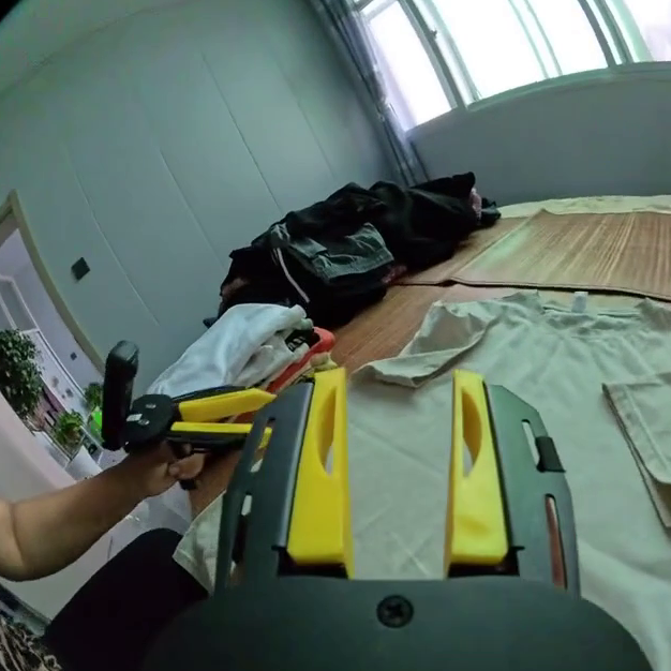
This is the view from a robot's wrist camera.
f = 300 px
The depth at the point at 225,461 is 55 cm.
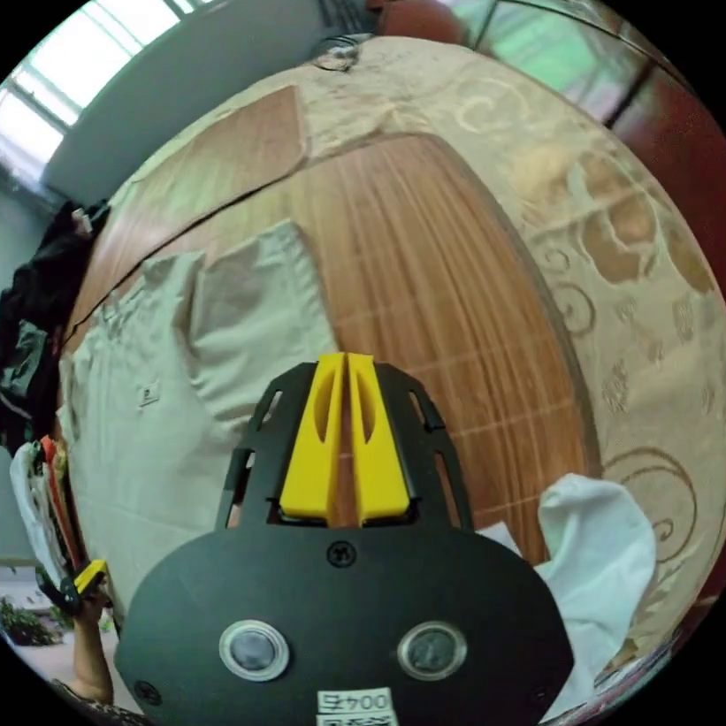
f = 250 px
The depth at the point at 266,182 is 30 cm.
